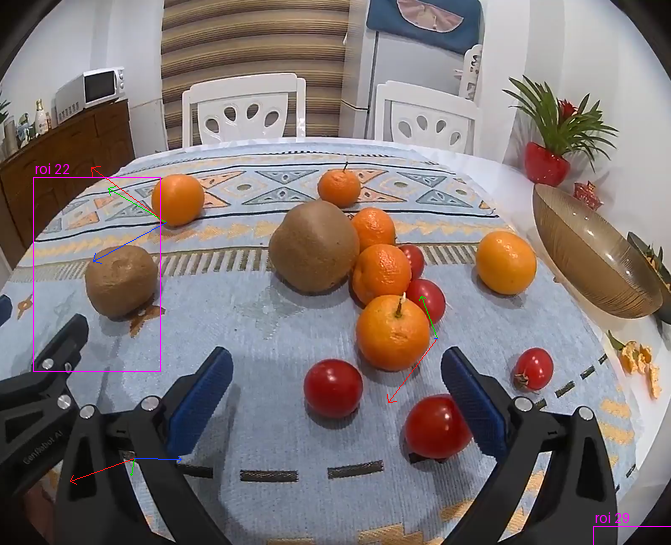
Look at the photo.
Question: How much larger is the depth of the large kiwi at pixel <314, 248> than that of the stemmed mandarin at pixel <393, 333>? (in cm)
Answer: 3.3

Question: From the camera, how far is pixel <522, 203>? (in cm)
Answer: 40.8

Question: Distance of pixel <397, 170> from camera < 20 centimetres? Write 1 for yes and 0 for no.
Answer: 0

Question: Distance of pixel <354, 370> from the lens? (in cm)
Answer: 11.5

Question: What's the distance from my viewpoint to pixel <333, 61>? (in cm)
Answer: 131.6

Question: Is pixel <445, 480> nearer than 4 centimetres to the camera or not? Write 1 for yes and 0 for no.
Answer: 0

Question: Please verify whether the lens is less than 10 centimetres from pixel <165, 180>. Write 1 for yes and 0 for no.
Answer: 0

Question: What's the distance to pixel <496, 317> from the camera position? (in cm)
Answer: 17.3

